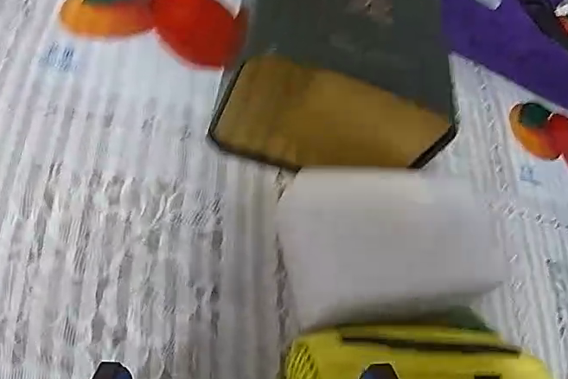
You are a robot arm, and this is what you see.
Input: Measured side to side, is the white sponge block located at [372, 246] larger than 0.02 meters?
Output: Yes
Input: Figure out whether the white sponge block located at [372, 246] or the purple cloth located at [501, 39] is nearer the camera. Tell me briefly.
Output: The white sponge block sits closer.
